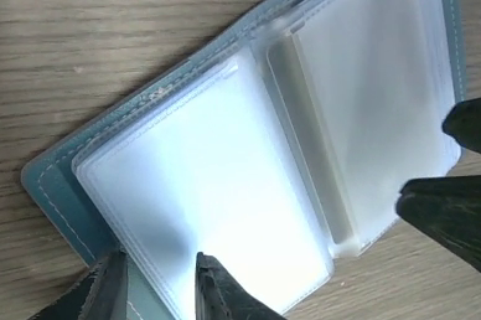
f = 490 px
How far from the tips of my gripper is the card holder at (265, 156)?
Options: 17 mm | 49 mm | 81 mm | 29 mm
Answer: 49 mm
